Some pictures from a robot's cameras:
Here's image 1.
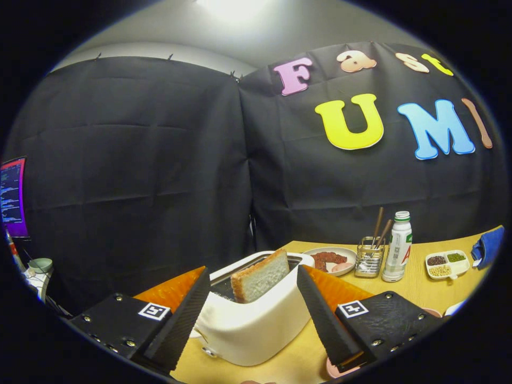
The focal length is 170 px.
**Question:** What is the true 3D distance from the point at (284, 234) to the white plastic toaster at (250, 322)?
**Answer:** 0.758m.

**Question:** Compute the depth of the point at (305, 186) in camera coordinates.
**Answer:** 0.777m.

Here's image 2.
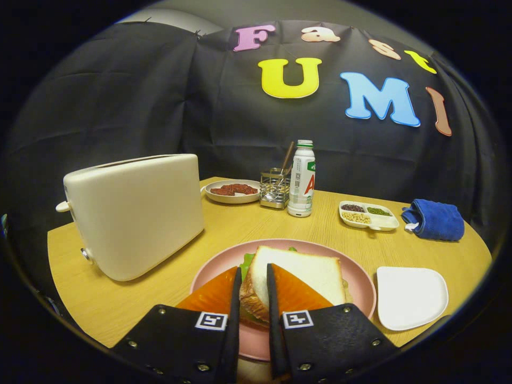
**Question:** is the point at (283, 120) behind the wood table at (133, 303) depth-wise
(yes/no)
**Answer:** Yes.

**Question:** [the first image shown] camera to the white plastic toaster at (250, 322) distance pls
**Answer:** 0.118m.

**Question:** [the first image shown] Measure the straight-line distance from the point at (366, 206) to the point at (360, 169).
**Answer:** 0.168m.

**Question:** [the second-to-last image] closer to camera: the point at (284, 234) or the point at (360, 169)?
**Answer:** The point at (360, 169).

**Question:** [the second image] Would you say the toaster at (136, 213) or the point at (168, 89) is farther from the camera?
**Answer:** The point at (168, 89).

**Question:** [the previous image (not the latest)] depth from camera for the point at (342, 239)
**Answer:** 0.656m.

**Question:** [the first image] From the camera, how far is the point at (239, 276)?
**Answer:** 0.170m.

